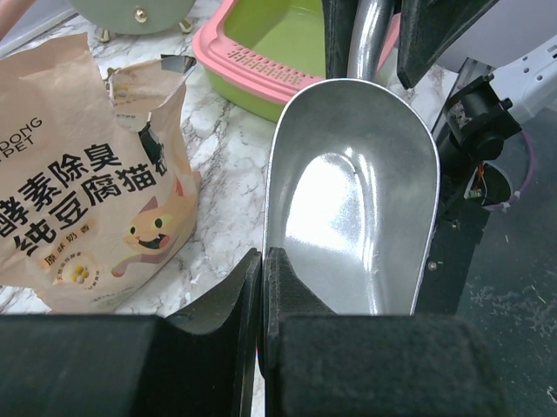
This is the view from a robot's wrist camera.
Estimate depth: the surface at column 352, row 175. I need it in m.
0.186 m
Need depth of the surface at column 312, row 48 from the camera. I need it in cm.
67.2 cm
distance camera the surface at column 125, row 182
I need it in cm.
28.9 cm
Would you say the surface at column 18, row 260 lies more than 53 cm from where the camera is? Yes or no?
No
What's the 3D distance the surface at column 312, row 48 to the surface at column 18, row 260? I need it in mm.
611 mm
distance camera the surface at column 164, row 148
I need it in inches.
12.2 in
